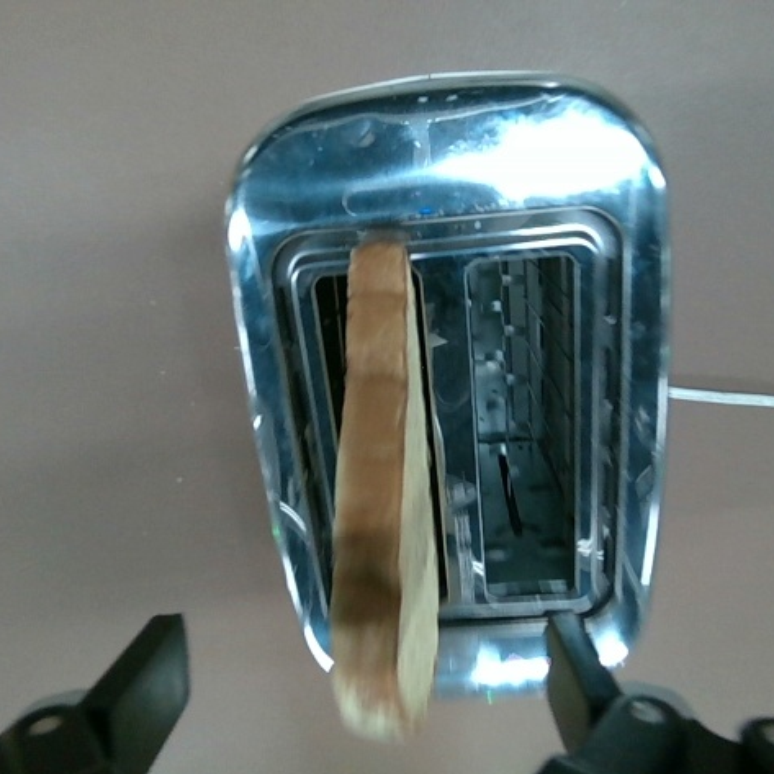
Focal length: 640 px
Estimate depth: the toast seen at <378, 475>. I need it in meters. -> 0.178
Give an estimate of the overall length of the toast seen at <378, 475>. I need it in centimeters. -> 14.7
